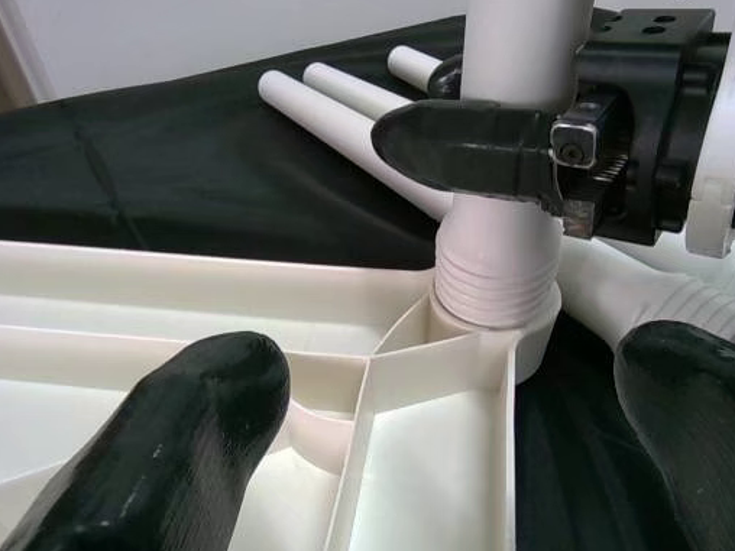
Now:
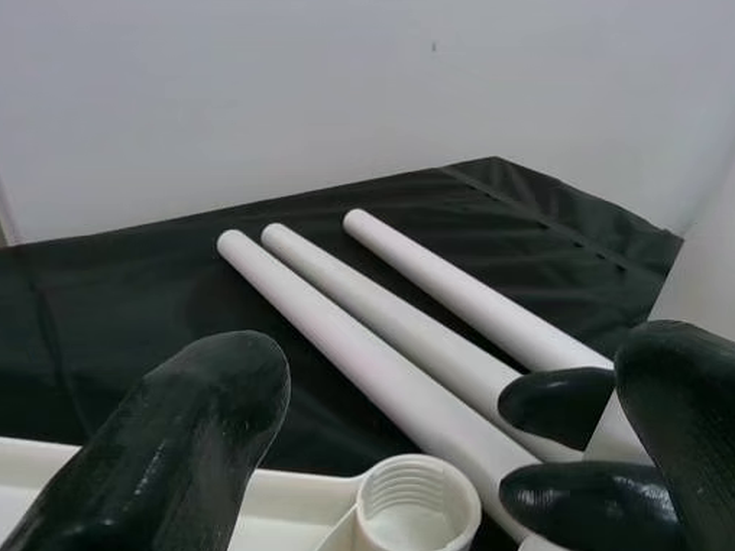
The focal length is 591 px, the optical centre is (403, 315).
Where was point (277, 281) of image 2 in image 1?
[324, 109]
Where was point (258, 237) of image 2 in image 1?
[300, 76]
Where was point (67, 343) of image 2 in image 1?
[120, 182]
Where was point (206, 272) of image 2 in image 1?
[249, 114]
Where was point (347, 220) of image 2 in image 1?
[392, 58]
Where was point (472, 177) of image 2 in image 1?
hidden
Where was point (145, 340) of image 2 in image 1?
[196, 175]
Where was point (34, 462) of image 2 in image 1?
[103, 269]
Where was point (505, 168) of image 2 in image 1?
hidden
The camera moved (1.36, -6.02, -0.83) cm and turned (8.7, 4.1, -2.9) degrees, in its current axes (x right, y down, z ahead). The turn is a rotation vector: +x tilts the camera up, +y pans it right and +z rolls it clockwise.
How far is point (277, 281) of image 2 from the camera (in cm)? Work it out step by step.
Match in image 1: (324, 109)
Lens distortion: small
Corrected for the turn = (324, 109) rotated by (-8.7, -4.1, 2.9) degrees = (293, 199)
Disparity in y = 199 - 281 = -82 px
Pixels from centre = 199 - 315 = -116 px
Depth = (focal length · move down - pixels from centre · move ahead) / disparity = (591 · (-6.02) - (-116) · (-0.83)) / (-82) = (-3557.82 - 96.28) / (-82) = -3654.1 / (-82) = 44.6 cm
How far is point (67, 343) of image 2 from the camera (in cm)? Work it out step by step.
Match in image 1: (120, 182)
Lens distortion: small
Corrected for the turn = (120, 182) rotated by (-8.7, -4.1, 2.9) degrees = (79, 255)
Disparity in y = 255 - 343 = -88 px
Pixels from centre = 255 - 315 = -60 px
Depth = (focal length · move down - pixels from centre · move ahead) / disparity = (591 · (-6.02) - (-60) · (-0.83)) / (-88) = (-3557.82 - 49.8) / (-88) = -3607.62 / (-88) = 41.0 cm
